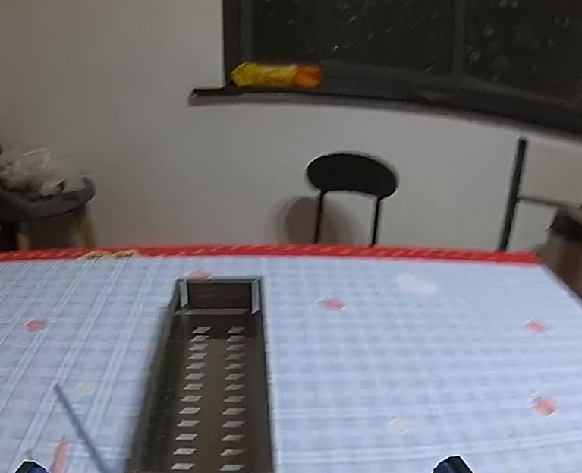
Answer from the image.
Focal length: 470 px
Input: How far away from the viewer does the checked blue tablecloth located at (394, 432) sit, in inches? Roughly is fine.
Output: 14 inches.
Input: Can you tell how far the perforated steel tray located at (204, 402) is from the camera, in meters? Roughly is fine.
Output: 0.38 meters.
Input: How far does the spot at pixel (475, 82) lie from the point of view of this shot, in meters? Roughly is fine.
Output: 1.49 meters.
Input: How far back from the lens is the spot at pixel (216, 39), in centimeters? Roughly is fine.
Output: 126 centimeters.
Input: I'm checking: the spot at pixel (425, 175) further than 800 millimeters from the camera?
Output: Yes.
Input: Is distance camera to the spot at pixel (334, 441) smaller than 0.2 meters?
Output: No.
